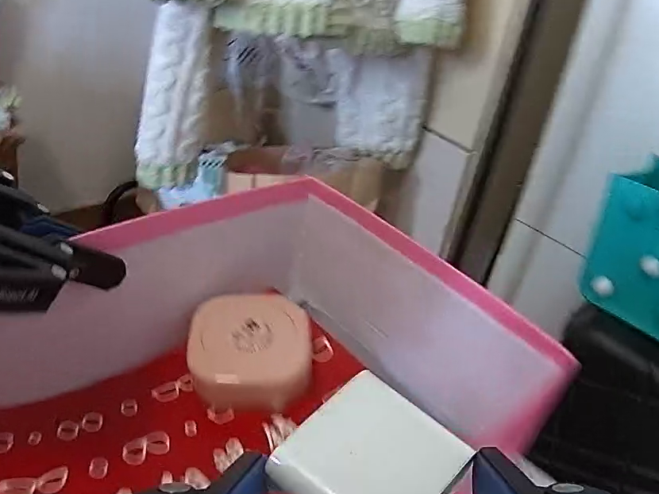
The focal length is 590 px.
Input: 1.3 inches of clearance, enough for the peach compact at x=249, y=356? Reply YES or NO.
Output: NO.
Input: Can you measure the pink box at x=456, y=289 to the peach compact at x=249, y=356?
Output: 4.8 inches.
